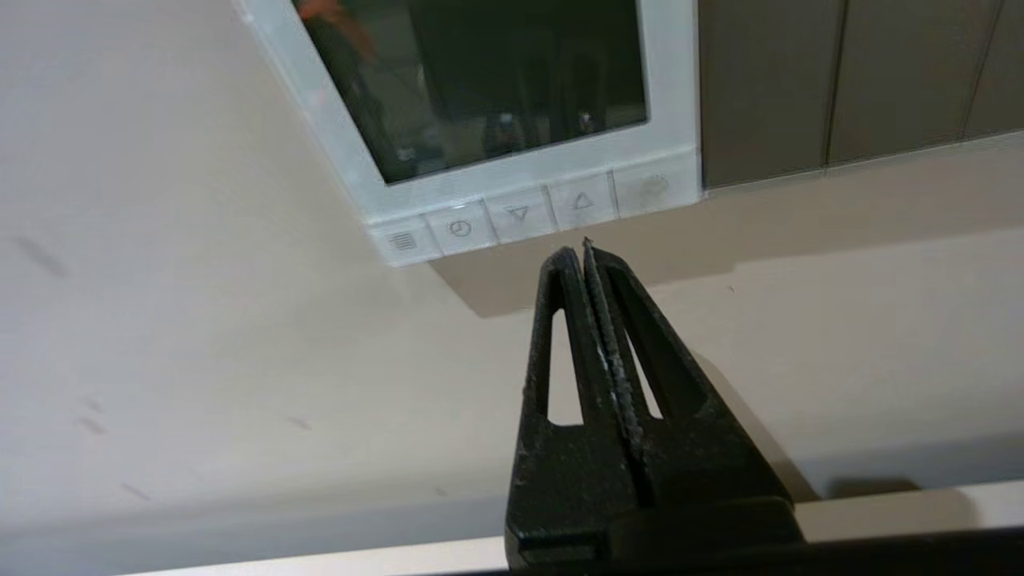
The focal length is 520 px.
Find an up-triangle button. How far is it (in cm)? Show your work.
Position in the image: (582, 202)
Edges: (552, 208), (612, 195)
Apparent size = sqrt((612 - 552)**2 + (208 - 195)**2) = 61 px
True size ~ 1.5 cm
Depth = focal length * true size / apparent size = 520 * 1.5 / 61 = 12.8 cm
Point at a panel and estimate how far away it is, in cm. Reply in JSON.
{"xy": [669, 81], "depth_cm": 10.6}
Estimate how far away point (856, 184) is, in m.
0.143
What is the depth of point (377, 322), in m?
0.181
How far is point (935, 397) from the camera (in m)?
0.215
